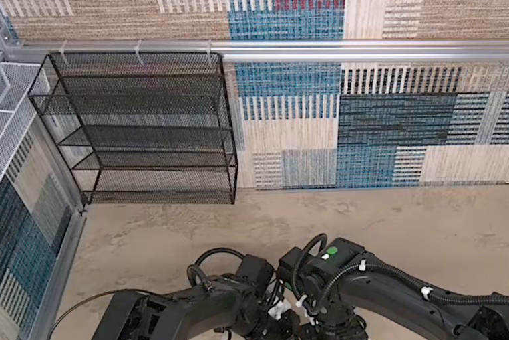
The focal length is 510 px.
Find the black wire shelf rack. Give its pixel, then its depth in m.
(130, 126), 1.114 m
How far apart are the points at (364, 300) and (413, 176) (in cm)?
67.9
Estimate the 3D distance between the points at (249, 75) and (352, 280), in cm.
56.4
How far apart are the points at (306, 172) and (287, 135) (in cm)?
11.8
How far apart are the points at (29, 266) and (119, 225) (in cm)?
20.8
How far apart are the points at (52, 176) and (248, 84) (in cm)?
50.7
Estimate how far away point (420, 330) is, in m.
0.611
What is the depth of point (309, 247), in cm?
78.0
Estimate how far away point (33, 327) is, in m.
1.059
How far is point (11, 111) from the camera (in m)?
0.829
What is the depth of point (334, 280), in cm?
64.8
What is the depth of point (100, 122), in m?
1.110
